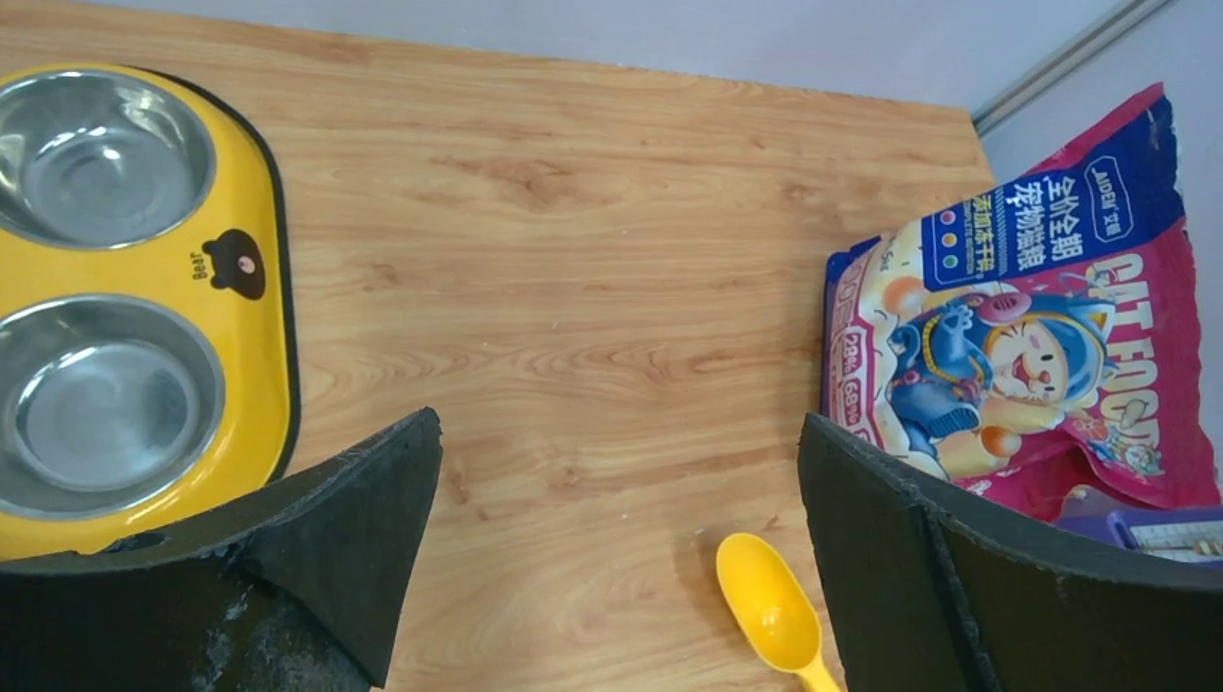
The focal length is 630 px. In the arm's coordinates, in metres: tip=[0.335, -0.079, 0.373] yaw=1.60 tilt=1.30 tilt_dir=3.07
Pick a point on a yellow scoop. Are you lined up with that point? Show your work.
Yellow scoop: pixel (766, 599)
Going straight down, the gripper lands at: (450, 547)
Offset right in the picture ≈ 0.259 m
Offset up in the picture ≈ -0.034 m
Picture right, in the arm's axes = (cos(yaw), sin(yaw)) = (cos(1.60), sin(1.60)) = (-0.029, 1.000)
Picture up, in the arm's axes = (-sin(yaw), cos(yaw)) = (-1.000, -0.029)
Move = offset right · picture right + offset up · picture up = 0.259 · (-0.029, 1.000) + (-0.034) · (-1.000, -0.029) = (0.026, 0.260) m
New position = tip + move = (0.335, -0.079) + (0.026, 0.260) = (0.361, 0.181) m
Length of the move = √(0.026² + 0.260²) = 0.261 m
Lined up (within 0.02 m)? 0.261 ≥ 0.02, so no
